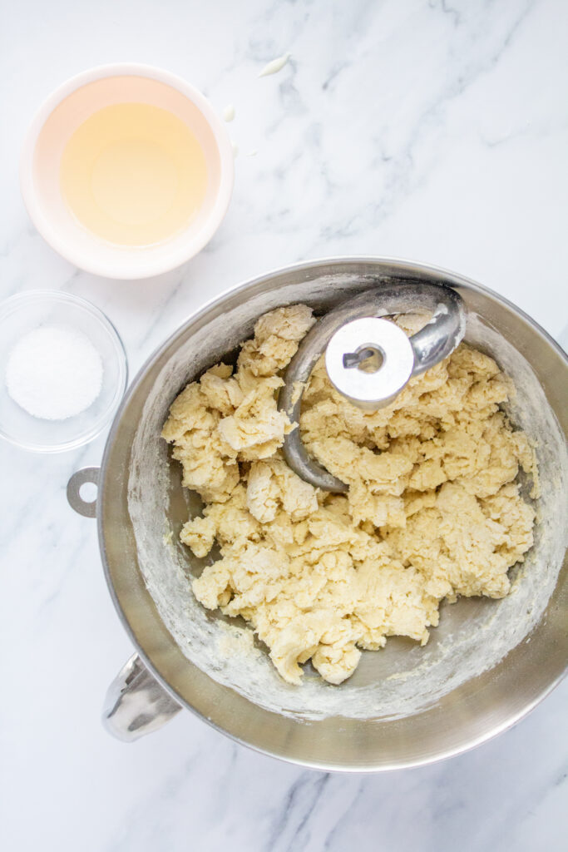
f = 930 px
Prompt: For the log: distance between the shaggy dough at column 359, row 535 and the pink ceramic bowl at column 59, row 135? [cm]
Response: About 26.7 cm.

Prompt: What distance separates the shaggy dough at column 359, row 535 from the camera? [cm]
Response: About 49.3 cm.

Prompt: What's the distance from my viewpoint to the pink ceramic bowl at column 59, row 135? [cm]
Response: About 49.5 cm.

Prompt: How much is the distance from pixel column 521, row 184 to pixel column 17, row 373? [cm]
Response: About 30.3 cm.

